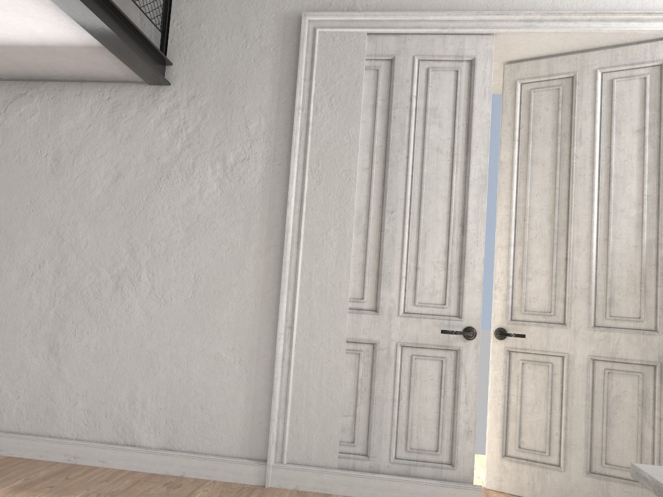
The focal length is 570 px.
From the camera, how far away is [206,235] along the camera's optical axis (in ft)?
11.9

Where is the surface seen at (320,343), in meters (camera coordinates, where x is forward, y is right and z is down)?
(3.46, -0.07, 0.55)

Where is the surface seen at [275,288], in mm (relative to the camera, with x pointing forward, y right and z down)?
(3536, -345, 215)

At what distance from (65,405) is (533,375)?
2.96 m

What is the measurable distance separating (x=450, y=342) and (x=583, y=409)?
0.89 metres

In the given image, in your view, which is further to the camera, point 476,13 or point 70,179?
point 70,179

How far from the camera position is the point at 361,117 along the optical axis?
3608mm

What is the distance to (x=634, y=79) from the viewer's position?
349cm

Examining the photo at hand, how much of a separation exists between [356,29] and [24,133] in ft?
7.60

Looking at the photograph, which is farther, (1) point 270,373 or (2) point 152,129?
(2) point 152,129

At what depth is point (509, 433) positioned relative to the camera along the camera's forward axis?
363 cm

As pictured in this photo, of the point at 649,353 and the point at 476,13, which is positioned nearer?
the point at 649,353

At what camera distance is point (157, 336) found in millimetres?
3607

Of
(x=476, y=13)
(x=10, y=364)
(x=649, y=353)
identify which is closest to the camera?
(x=649, y=353)

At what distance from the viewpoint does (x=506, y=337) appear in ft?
12.1

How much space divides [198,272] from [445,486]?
1945mm

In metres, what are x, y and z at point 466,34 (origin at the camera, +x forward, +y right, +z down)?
(3.57, 0.84, -1.36)

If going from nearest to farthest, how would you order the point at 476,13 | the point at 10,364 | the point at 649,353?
the point at 649,353, the point at 476,13, the point at 10,364

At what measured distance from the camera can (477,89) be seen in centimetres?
351

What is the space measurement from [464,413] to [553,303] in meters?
0.90

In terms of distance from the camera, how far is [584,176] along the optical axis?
356 cm

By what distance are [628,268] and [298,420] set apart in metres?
2.15

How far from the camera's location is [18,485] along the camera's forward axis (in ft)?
10.3
